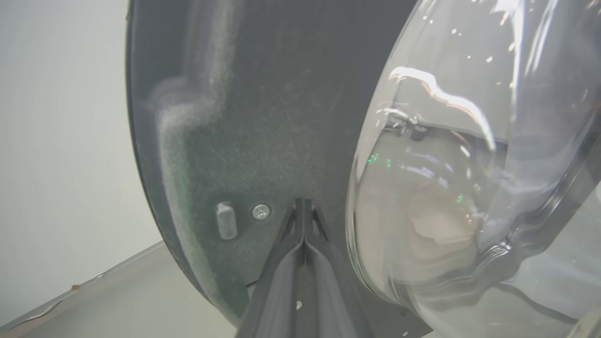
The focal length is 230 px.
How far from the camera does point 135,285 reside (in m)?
0.56

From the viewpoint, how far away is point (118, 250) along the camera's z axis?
581mm

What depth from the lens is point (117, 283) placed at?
563 mm

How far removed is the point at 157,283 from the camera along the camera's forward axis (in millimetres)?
563

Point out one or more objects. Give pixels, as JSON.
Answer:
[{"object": "glass bowl", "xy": [469, 165]}]

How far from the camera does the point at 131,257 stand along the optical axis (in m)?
0.59
